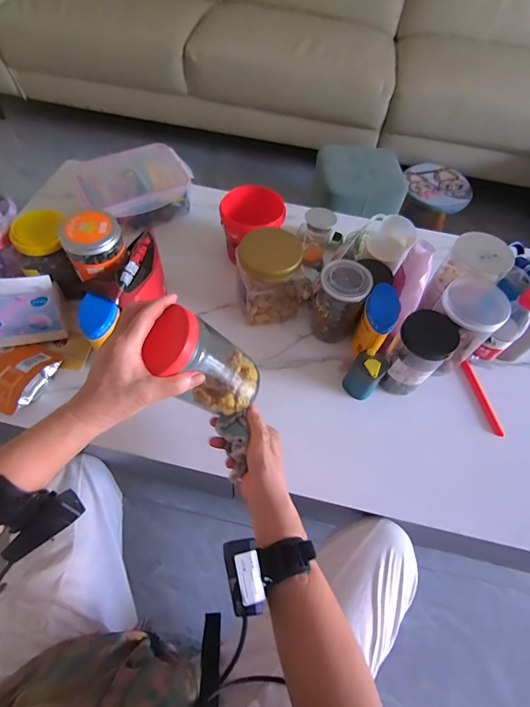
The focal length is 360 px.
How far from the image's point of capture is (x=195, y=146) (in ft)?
5.725

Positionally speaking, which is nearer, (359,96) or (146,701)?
(146,701)

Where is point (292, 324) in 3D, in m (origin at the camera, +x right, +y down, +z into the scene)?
(0.058, -0.061, 0.749)

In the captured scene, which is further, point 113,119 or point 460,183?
point 113,119

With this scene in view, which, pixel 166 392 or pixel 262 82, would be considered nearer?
pixel 166 392

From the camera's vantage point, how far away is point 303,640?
34.0 cm

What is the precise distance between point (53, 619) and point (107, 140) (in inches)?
77.51

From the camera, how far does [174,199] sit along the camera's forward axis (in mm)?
811

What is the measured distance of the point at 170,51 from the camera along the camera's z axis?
1343 mm

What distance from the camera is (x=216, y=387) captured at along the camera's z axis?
1.538 ft

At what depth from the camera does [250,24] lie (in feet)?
4.477

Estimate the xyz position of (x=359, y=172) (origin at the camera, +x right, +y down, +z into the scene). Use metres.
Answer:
(0.334, -0.637, 1.257)

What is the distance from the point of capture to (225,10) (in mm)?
1414

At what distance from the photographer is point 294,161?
165.6 centimetres

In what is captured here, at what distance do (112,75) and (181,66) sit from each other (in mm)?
281

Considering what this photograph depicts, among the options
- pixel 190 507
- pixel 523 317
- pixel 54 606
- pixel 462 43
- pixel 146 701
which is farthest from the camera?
pixel 462 43

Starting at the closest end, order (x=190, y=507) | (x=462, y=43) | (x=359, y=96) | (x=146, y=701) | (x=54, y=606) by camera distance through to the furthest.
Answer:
1. (x=146, y=701)
2. (x=54, y=606)
3. (x=190, y=507)
4. (x=359, y=96)
5. (x=462, y=43)

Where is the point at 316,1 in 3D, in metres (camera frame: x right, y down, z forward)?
(0.233, -1.592, 1.615)

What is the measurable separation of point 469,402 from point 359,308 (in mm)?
273

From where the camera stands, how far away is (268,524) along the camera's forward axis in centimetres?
41.7

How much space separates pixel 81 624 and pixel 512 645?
0.923m

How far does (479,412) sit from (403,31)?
183.0 cm

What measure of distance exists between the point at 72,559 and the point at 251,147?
1752 mm
